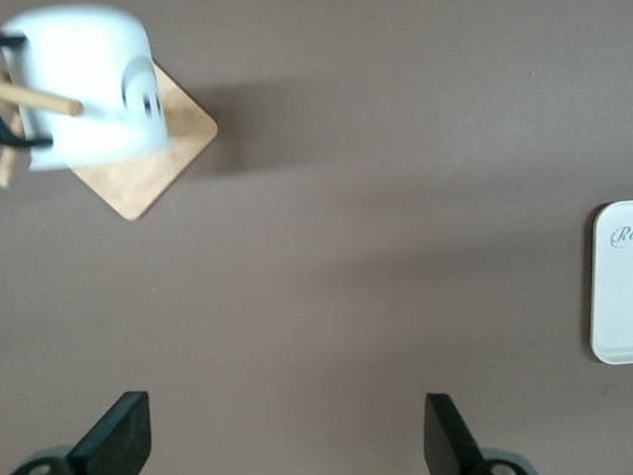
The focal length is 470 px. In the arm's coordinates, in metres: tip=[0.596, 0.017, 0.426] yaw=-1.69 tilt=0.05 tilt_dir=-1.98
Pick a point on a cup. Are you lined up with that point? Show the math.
Cup: at (87, 54)
Where the gripper would land: (293, 255)
Offset right in the picture ≈ -0.116 m
Offset up in the picture ≈ 0.162 m
Picture right, in the arm's axes = (cos(yaw), sin(yaw)) = (cos(-1.69), sin(-1.69)) = (-0.119, -0.993)
Picture up, in the arm's axes = (-sin(yaw), cos(yaw)) = (0.993, -0.119)
Move = offset right × picture right + offset up × picture up = -0.116 × (-0.119, -0.993) + 0.162 × (0.993, -0.119) = (0.175, 0.096) m
New position = tip + move = (0.596, 0.017) + (0.175, 0.096) = (0.771, 0.113) m
Distance to move = √(0.175² + 0.096²) = 0.200 m
Lined up (within 0.02 m)? 0.200 ≥ 0.02, so no
